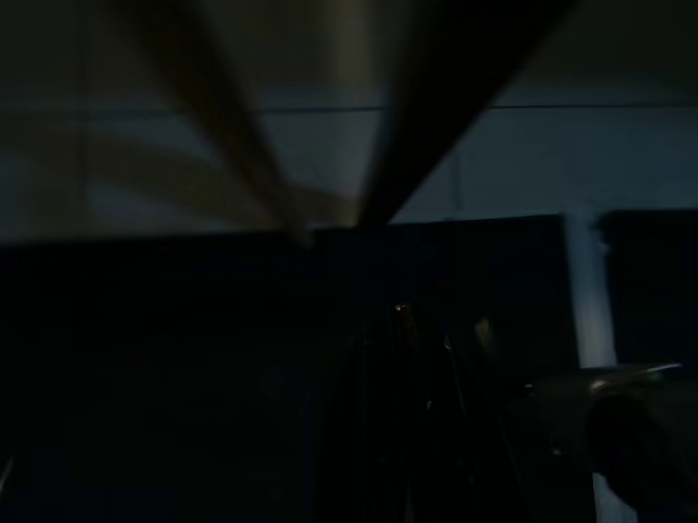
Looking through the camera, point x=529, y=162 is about 720 mm away.
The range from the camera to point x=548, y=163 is 722 mm.
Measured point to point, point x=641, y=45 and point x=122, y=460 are 1108 mm apart.
